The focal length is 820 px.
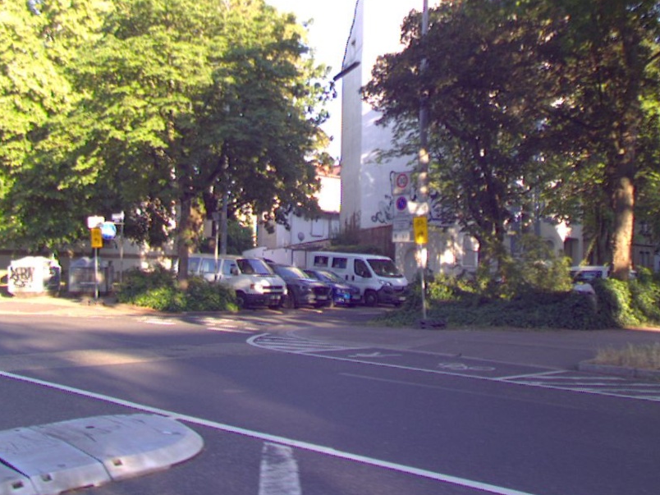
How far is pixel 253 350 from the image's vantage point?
45.6 feet

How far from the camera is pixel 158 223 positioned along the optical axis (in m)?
44.1

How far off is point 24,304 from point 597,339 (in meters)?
21.7

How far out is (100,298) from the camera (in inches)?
1275

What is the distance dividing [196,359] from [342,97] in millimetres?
48859

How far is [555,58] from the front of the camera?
1764 centimetres

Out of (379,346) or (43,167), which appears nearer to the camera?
(379,346)

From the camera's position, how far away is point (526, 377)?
458 inches

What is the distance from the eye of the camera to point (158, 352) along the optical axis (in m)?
13.0

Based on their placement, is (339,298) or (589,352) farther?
(339,298)

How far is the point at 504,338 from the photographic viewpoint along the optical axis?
662 inches

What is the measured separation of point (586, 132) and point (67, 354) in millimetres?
15134

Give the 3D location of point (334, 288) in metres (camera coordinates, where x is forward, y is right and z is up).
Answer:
(32.70, 0.18, -1.59)

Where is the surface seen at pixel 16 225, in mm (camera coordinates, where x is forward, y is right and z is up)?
(35034, -13515, 935)

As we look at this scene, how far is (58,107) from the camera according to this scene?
34.9m

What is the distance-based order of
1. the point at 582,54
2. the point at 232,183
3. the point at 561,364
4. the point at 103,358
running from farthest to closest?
the point at 232,183, the point at 582,54, the point at 561,364, the point at 103,358

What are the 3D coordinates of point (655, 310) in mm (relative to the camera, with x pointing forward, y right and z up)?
(21028, 8269, -1558)

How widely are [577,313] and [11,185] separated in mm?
26588

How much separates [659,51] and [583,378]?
41.6 feet

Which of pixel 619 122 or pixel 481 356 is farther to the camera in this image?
pixel 619 122

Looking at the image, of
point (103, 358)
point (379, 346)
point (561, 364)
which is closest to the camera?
point (103, 358)

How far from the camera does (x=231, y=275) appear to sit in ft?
94.4

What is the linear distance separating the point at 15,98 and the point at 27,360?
2511cm
